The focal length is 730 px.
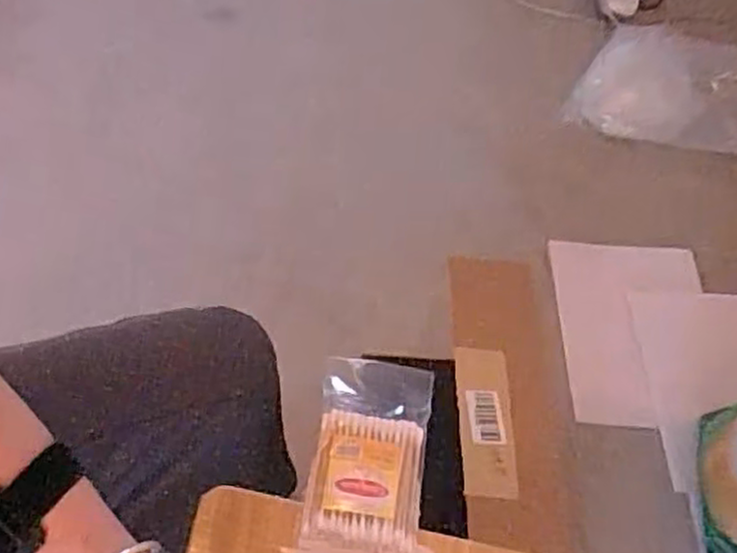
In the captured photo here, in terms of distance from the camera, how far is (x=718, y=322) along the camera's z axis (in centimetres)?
154.3

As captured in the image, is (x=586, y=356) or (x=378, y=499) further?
(x=586, y=356)

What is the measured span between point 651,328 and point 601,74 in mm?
1003

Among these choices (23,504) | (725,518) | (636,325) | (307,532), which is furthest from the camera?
(636,325)

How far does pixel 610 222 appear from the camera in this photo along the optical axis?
209.1 centimetres

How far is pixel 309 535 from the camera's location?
419 mm

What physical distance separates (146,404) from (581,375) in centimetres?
131.6

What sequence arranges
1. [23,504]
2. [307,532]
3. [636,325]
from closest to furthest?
[23,504]
[307,532]
[636,325]

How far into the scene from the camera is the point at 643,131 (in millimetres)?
2162

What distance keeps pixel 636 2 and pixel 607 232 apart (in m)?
0.85

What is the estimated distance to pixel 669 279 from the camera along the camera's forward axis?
159.1 centimetres

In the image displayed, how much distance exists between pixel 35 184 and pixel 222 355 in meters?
1.08

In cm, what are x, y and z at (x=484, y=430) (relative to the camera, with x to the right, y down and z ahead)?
(11.0, 15.7, 75.8)

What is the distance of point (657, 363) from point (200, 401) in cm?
128.5

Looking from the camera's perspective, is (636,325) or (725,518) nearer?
(725,518)

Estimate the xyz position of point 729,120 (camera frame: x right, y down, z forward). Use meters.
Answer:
(0.893, -0.391, 2.012)

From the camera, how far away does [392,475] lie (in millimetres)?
434

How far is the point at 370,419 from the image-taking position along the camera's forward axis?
45.9 cm

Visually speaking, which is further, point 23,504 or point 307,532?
point 307,532

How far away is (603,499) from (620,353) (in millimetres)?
466

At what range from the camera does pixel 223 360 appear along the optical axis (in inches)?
21.50

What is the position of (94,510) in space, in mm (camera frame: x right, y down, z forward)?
(-133, 113, 333)

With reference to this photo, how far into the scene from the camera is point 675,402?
5.182 ft
